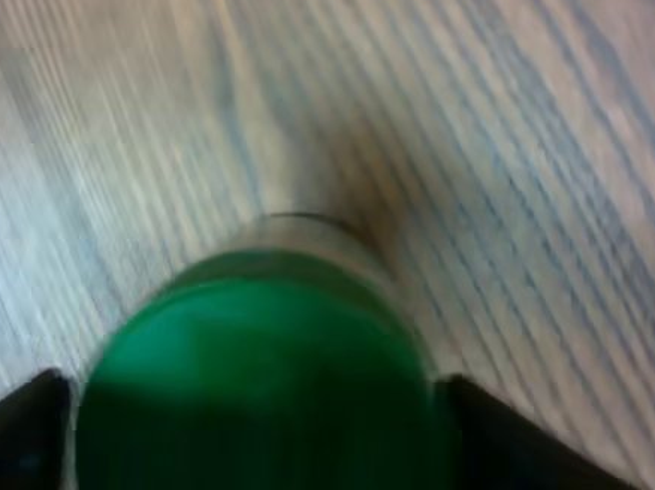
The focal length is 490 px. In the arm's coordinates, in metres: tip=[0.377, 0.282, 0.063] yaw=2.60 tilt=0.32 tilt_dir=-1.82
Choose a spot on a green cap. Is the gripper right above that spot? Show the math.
Green cap: at (259, 378)
Going straight down, the gripper lands at: (265, 396)
Gap right in the image: about 0.001 m
Gap up in the image: about 0.014 m
Image right, in the arm's axes = (cos(yaw), sin(yaw)) = (cos(2.60), sin(2.60)) = (-0.857, 0.516)
Image up, in the arm's axes = (-sin(yaw), cos(yaw)) = (-0.516, -0.857)
Move = gap right * image right + gap up * image up = 0.001 * (-0.857, 0.516) + 0.014 * (-0.516, -0.857) = (-0.008, -0.011) m
Goal = tip + move = (0.377, 0.282) + (-0.008, -0.011) = (0.369, 0.271) m
Length of the move = sqrt((-0.008)^2 + (-0.011)^2) = 0.014 m
Lined up (within 0.02 m)? 0.014 < 0.02, so yes
